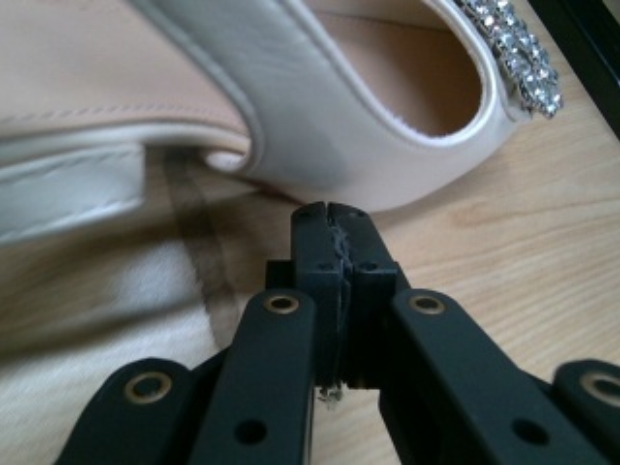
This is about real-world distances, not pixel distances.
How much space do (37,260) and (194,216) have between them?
0.038 m

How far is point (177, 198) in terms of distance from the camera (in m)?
0.111

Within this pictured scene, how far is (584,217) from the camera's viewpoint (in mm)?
180

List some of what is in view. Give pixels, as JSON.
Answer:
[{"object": "white shoe", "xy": [340, 117]}]

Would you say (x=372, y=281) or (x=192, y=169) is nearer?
(x=372, y=281)

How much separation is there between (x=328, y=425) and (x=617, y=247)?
0.493 feet

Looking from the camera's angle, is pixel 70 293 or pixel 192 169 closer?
pixel 70 293

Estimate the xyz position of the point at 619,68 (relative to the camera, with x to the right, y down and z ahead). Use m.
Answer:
(0.151, -0.081, 0.215)

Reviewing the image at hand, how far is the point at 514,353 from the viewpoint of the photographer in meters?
0.138

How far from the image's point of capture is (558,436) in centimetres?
4.9

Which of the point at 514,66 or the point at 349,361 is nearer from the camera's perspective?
the point at 349,361

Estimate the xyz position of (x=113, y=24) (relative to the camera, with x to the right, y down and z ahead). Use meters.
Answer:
(-0.052, -0.055, 0.107)

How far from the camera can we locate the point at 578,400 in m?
0.056

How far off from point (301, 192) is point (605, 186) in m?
0.164

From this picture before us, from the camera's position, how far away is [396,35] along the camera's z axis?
15.7cm

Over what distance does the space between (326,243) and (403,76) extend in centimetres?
9.4

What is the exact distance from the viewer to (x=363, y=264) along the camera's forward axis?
8.2 cm

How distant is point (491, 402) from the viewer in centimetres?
5.3
